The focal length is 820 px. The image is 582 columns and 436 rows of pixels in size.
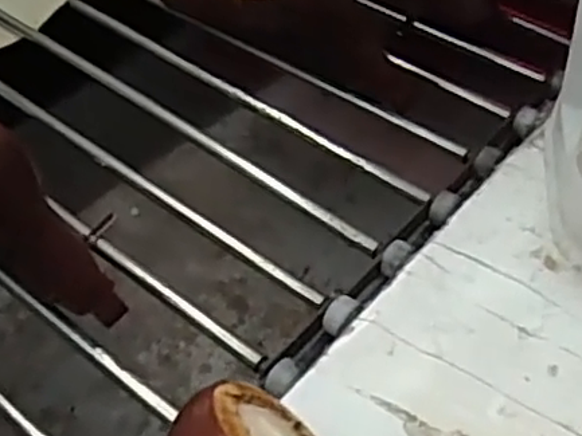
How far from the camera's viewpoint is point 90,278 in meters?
0.536

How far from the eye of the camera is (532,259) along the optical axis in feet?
1.630

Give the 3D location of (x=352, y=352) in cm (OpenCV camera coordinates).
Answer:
(3.5, 7.6, 46.2)

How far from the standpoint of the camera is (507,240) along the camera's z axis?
507mm

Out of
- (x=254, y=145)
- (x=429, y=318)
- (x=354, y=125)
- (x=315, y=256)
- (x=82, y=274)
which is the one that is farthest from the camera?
(x=254, y=145)

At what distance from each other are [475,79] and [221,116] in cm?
34.2

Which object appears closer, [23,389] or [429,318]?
[429,318]

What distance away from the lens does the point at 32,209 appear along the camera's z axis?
50.1 cm

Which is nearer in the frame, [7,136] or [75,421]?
[7,136]

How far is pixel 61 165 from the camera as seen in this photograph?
32.04 inches

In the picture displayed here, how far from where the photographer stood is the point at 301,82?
0.696 meters

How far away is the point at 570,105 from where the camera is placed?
0.523 m

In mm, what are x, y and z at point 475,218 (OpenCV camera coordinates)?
(120, 0, 521)

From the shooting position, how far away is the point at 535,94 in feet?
2.098

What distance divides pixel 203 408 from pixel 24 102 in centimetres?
45.0

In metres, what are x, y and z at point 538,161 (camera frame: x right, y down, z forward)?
(0.171, -0.039, 0.550)

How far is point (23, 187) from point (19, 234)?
0.097 feet

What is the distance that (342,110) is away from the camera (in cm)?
67.6

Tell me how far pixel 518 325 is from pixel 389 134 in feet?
0.759

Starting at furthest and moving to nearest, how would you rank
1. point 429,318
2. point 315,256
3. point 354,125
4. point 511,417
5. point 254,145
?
1. point 254,145
2. point 315,256
3. point 354,125
4. point 429,318
5. point 511,417

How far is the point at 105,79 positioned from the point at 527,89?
13.90 inches

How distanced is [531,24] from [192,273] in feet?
1.252

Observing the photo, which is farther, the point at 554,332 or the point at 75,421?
the point at 75,421
